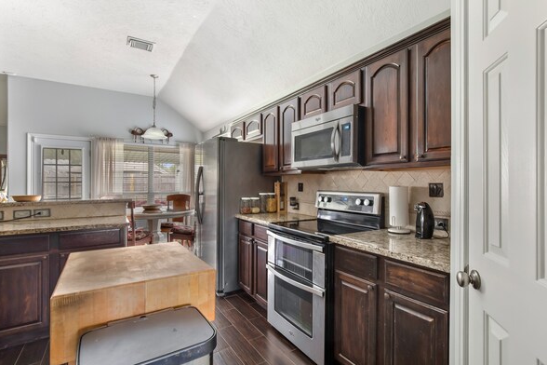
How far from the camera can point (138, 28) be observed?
3.03 metres

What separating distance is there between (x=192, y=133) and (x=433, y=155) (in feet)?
17.0

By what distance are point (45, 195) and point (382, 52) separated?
5.52m

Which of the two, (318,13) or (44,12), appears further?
(44,12)

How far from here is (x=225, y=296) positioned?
311 cm

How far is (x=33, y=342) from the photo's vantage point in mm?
2261

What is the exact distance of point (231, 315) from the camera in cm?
270

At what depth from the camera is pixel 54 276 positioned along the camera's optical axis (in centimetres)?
230

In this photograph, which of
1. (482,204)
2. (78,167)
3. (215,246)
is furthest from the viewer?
(78,167)

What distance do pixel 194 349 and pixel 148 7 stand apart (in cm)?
297

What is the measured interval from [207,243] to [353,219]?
6.00 feet

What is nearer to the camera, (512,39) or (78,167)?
(512,39)

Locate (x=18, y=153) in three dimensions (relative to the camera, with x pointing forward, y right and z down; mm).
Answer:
(4547, -4066, -471)

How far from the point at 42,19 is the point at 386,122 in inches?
142

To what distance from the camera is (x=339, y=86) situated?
2.24 meters

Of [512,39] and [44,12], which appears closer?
[512,39]

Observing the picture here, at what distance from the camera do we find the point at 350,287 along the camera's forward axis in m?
1.75

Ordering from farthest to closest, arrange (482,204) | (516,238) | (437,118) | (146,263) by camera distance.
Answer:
(437,118) > (146,263) > (482,204) > (516,238)

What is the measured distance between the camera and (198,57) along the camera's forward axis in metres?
3.54

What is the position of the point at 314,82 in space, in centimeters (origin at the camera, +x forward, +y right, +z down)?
(250, 38, -90)

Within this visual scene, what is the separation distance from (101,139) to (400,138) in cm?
506

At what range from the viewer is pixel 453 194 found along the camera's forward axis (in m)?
1.06

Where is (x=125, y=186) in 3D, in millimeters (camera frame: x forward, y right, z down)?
(5309, -2775, 75)
